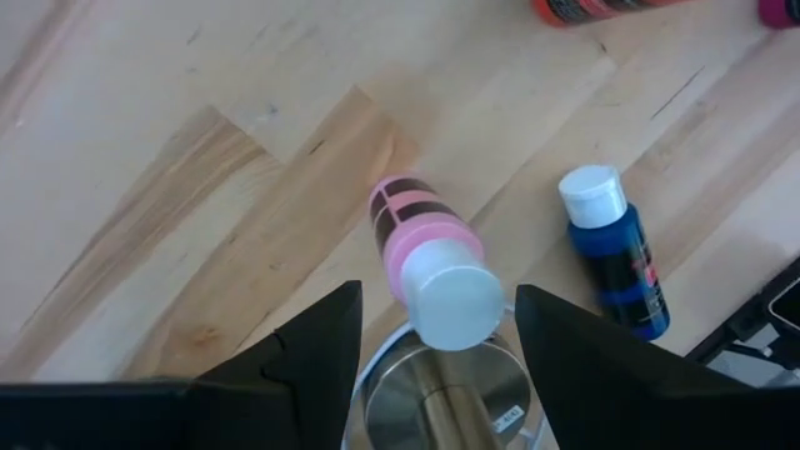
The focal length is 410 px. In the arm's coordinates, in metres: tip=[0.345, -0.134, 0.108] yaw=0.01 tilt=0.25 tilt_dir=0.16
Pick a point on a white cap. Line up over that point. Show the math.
White cap: at (453, 300)
Where the gripper would land: (441, 299)
Offset right in the picture ≈ 0.003 m
Offset up in the picture ≈ 0.000 m
Picture right, in the arm's axes = (cos(yaw), sin(yaw)) = (cos(0.01), sin(0.01)) = (1.000, 0.010)
Picture up, in the arm's axes = (-sin(yaw), cos(yaw)) = (-0.010, 1.000)
Move = offset right × picture right + offset up × picture up = 0.003 × (1.000, 0.010) + 0.000 × (-0.010, 1.000) = (0.003, 0.000) m
Target = tip + move = (0.345, -0.134) + (0.003, 0.000) = (0.348, -0.134) m
Length of the move = √(0.003² + 0.000²) = 0.003 m
Lined up to begin with (within 0.02 m)? 0.003 < 0.02, so yes
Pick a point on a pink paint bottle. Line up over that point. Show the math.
Pink paint bottle: at (425, 244)
Where the gripper would land: (441, 299)
Offset right in the picture ≈ 0.001 m
Offset up in the picture ≈ 0.010 m
Picture right, in the arm's axes = (cos(yaw), sin(yaw)) = (cos(0.01), sin(0.01)) = (1.000, 0.010)
Picture up, in the arm's axes = (-sin(yaw), cos(yaw)) = (-0.010, 1.000)
Move = offset right × picture right + offset up × picture up = 0.001 × (1.000, 0.010) + 0.010 × (-0.010, 1.000) = (0.001, 0.010) m
Target = tip + move = (0.345, -0.134) + (0.001, 0.010) = (0.346, -0.124) m
Length of the move = √(0.001² + 0.010²) = 0.010 m
Lined up to begin with (within 0.02 m)? 0.010 < 0.02, so yes
